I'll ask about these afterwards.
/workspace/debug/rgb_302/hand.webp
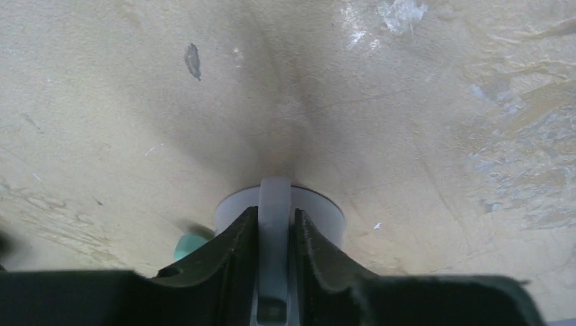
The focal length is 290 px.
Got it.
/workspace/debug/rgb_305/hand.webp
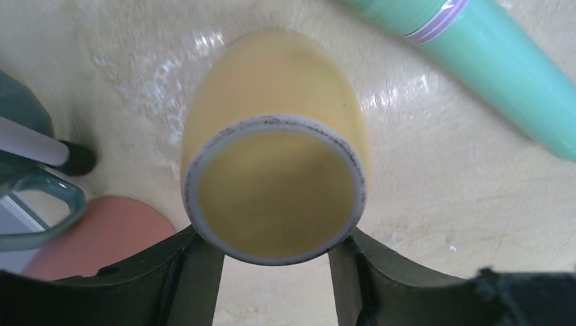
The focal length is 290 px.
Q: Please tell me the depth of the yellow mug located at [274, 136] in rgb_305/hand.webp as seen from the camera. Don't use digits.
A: eight centimetres
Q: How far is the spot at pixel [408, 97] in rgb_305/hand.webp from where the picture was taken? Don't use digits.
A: eighteen centimetres
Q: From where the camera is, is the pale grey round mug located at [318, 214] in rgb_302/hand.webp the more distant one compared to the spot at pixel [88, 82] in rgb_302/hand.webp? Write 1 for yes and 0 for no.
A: 1
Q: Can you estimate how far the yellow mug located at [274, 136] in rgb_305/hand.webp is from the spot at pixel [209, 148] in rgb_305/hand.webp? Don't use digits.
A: two centimetres
